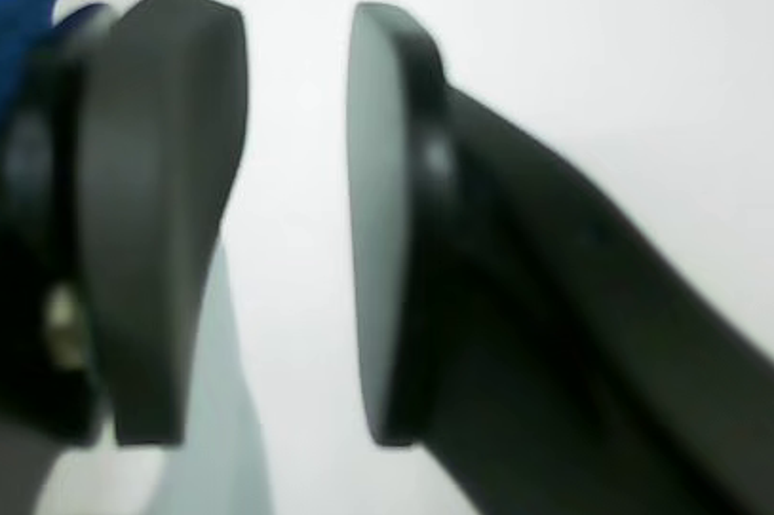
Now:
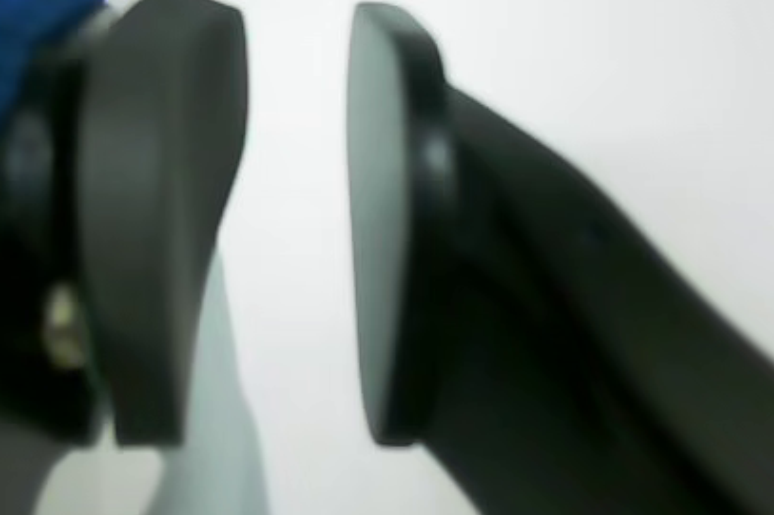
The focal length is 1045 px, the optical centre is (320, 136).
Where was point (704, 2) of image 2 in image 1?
out of view
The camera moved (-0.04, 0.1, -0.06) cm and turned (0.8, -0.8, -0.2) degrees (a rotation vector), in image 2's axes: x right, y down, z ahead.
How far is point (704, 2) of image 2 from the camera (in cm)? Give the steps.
Same point in image 1: out of view, so can't triangulate
Estimated depth: about 18.5 cm
